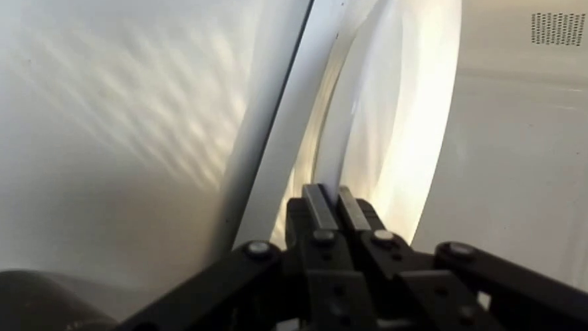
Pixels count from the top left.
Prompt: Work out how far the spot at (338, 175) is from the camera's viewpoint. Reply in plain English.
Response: From the viewpoint of this photo, the spot at (338, 175) is 17.4 centimeters away.

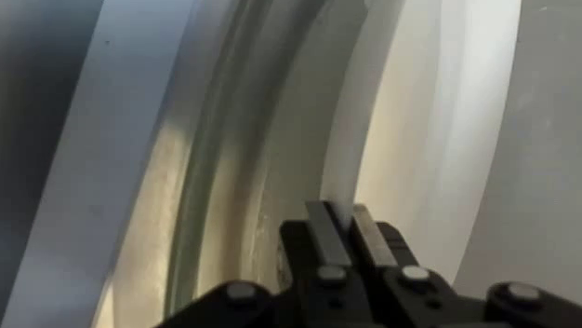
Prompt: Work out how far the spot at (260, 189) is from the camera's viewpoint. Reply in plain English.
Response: From the viewpoint of this photo, the spot at (260, 189) is 17.1 centimeters away.

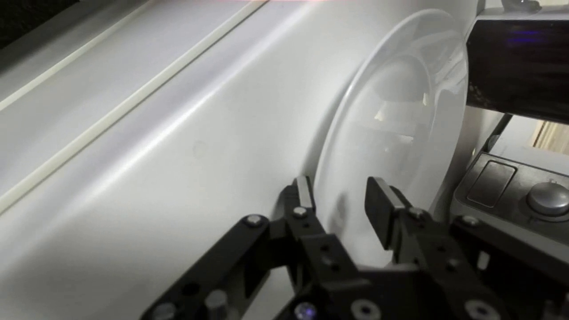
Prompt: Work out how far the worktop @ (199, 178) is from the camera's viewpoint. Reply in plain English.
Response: From the viewpoint of this photo, the worktop @ (199, 178) is 12.4 centimeters away.

